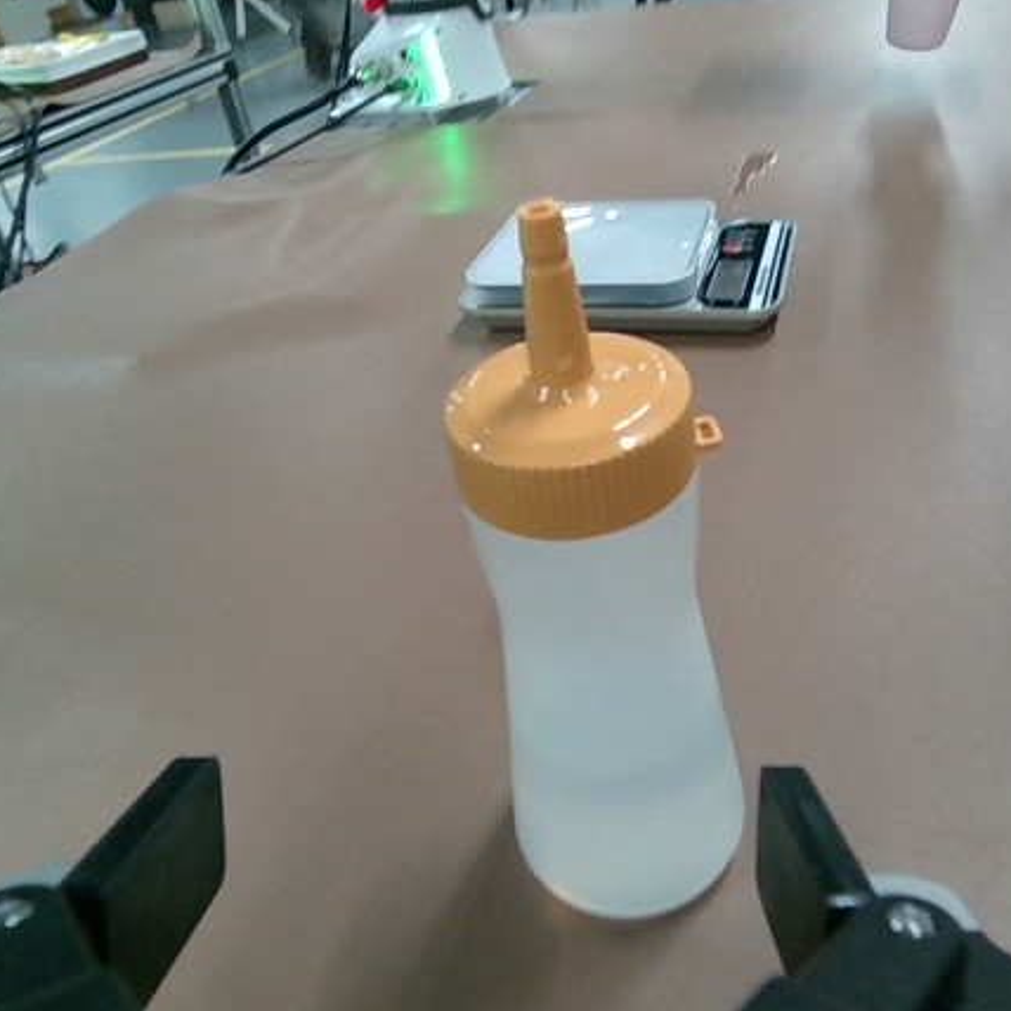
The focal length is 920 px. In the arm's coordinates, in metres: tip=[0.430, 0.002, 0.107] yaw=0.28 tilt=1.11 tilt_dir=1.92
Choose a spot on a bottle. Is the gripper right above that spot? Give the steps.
Bottle: at (601, 636)
Spot straight below the gripper: below the image
Gap right in the image ≈ 0.020 m
Gap up in the image ≈ 0.041 m
Image right, in the arm's axes = (cos(yaw), sin(yaw)) = (cos(0.28), sin(0.28)) = (0.961, 0.276)
Image up, in the arm's axes = (-sin(yaw), cos(yaw)) = (-0.276, 0.961)
Move = gap right · image right + gap up · image up = 0.020 · (0.961, 0.276) + 0.041 · (-0.276, 0.961) = (0.008, 0.045) m
Goal = tip + move = (0.430, 0.002) + (0.008, 0.045) = (0.438, 0.047) m
Distance to move = √(0.008² + 0.045²) = 0.046 m
Lined up (within 0.02 m)? 0.046 ≥ 0.02, so no
